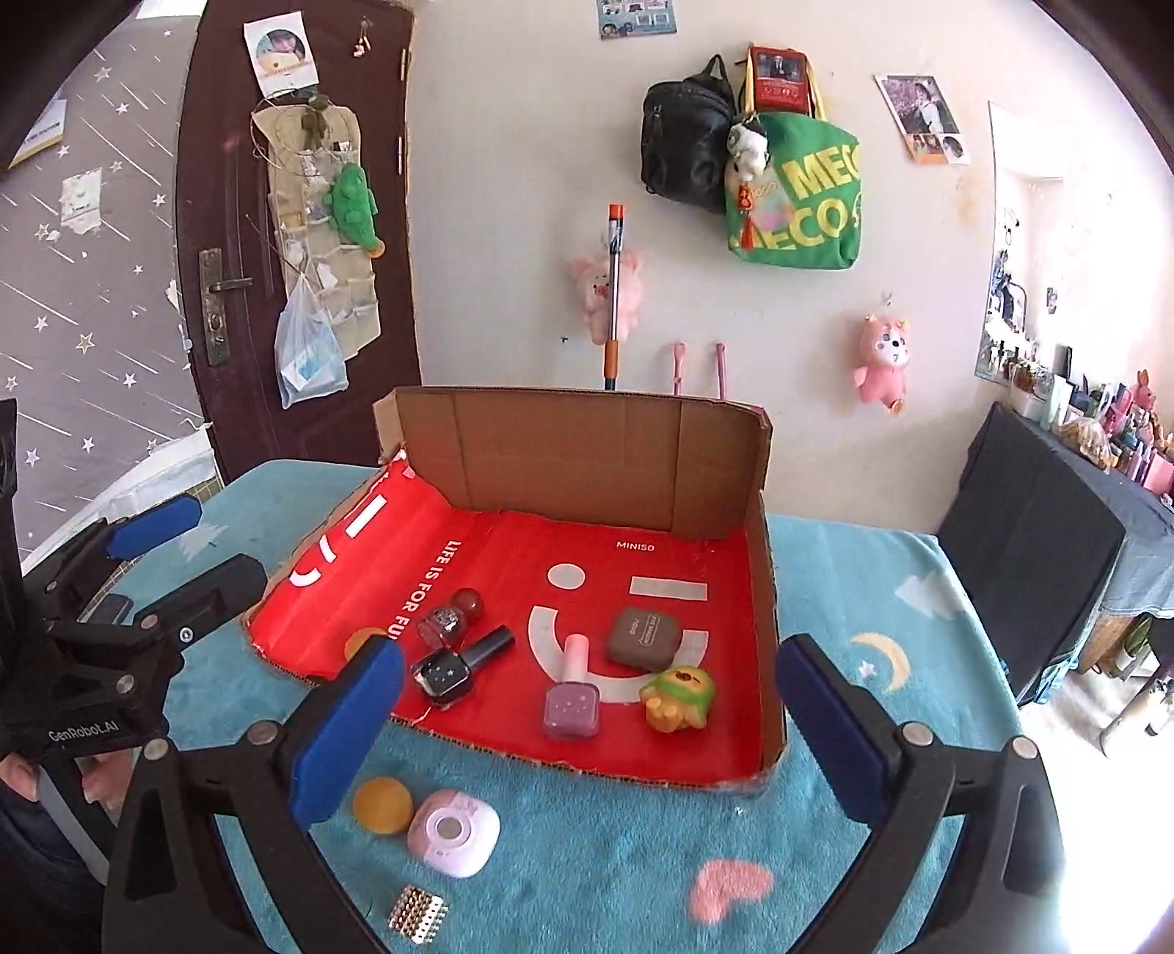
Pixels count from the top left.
To make the green toy's bounding box enclose the black polish bottle at 459,665 as well, do you extend it on the left or right side?
(A) left
(B) right
Answer: A
Would the black polish bottle at 459,665 need a longer hook than the pink compact to pull it in to the camera?
(A) no
(B) yes
Answer: B
If this image were rotated a full 360 degrees, on which side of the pink compact would the green toy be, right or left?
(A) left
(B) right
Answer: B
A rope from the camera is just long enough to reach the black polish bottle at 459,665. Would it reach the pink compact too?
(A) yes
(B) no
Answer: A
If the robot collected items in top-down order as shown in the photo, which of the glitter bottle at 450,615 or the pink compact would be collected earlier?
(A) the pink compact
(B) the glitter bottle
Answer: B
